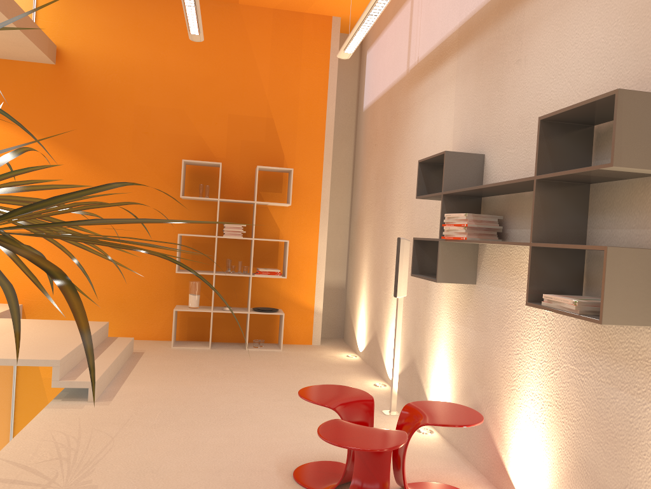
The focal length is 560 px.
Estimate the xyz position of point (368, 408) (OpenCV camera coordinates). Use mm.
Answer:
(225, 858, 2956)

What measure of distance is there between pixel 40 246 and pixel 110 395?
104 inches

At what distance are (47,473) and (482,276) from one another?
8.49ft

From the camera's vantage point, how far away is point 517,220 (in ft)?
9.78

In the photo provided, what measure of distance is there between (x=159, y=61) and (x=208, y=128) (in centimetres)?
89

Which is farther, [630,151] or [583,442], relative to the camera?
[583,442]

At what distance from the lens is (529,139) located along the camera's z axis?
9.54 ft

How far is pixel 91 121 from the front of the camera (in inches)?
242

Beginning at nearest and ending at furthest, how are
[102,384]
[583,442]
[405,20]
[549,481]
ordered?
1. [583,442]
2. [549,481]
3. [102,384]
4. [405,20]

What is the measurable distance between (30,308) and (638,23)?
20.0 feet

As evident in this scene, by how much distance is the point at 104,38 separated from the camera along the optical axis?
20.2ft

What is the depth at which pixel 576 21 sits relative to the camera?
8.40 ft

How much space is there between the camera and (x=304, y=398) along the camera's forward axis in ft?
9.55

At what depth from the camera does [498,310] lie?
123 inches

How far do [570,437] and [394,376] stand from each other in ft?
6.12

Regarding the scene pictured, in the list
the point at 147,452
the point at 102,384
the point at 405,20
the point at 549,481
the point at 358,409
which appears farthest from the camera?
the point at 405,20

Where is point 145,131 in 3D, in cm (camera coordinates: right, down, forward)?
(-199, -125, 626)

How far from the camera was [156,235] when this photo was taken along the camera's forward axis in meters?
6.31

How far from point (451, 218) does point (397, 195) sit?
6.50 feet

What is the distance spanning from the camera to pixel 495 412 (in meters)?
3.09

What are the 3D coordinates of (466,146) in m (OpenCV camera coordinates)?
(0.92, -0.64, 3.69)

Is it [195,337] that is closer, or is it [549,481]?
[549,481]

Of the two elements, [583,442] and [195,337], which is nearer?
[583,442]
